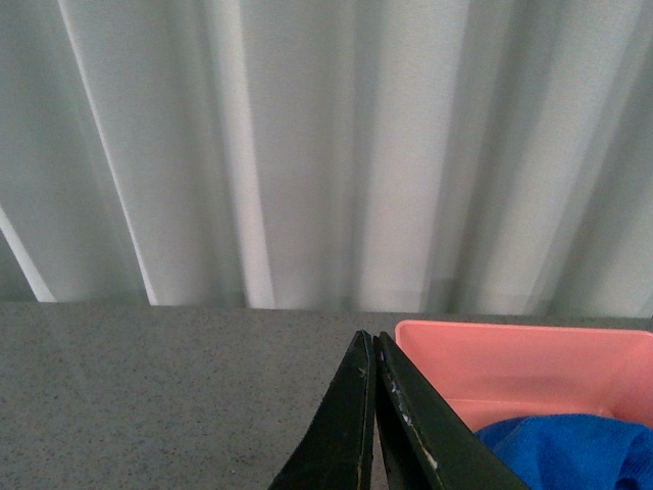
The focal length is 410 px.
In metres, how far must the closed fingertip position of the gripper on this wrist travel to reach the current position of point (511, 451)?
0.28

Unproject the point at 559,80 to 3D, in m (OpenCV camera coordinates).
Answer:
(0.222, -0.162, 0.384)

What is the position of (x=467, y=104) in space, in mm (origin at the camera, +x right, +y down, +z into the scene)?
(152, -157, 435)

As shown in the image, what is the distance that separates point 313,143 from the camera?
0.46m

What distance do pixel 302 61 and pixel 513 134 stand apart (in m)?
0.24

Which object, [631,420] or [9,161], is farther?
[9,161]

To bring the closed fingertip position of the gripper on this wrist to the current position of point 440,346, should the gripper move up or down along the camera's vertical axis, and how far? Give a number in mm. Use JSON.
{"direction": "down", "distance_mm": 76}

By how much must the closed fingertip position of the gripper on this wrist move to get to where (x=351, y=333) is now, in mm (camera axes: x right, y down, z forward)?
(24, 87, 433)

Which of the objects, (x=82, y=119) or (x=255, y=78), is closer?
(x=255, y=78)

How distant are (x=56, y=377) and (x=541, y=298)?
0.62m

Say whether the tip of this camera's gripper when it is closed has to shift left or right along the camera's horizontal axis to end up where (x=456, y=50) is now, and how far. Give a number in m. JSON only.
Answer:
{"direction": "right", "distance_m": 0.112}

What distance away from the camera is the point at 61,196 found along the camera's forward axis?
1.692ft

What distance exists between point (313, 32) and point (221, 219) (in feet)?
0.88

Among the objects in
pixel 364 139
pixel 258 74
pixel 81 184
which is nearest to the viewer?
pixel 258 74

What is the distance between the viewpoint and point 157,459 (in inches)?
14.93

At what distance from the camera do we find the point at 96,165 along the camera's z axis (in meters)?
0.52

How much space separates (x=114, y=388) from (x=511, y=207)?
19.67 inches

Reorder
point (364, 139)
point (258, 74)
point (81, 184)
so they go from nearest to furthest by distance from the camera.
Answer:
point (258, 74)
point (364, 139)
point (81, 184)

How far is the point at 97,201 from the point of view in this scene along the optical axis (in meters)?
0.54

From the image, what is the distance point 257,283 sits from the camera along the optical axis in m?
0.55

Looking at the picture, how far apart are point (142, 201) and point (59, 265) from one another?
18.6 centimetres

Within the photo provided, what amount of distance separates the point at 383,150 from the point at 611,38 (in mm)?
222

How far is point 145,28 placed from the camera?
395mm

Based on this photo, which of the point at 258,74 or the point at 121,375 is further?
the point at 121,375

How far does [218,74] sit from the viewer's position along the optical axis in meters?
0.42

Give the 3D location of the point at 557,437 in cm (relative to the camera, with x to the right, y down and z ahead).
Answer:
(17.8, 14.4, 31.0)

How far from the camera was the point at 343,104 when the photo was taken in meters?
0.44
